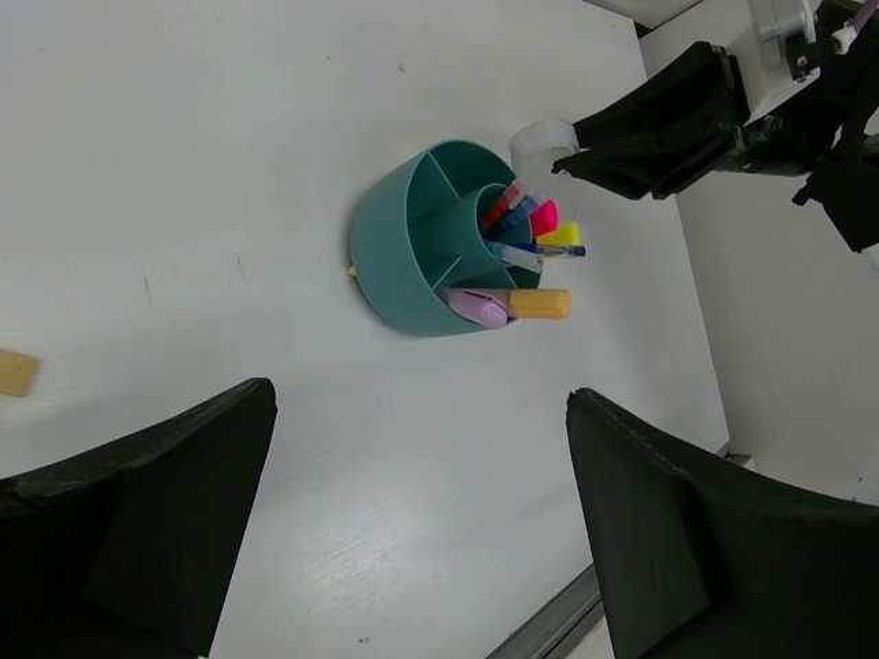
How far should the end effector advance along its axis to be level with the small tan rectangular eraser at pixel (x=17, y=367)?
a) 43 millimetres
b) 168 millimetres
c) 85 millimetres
c
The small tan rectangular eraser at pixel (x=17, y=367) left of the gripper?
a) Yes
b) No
a
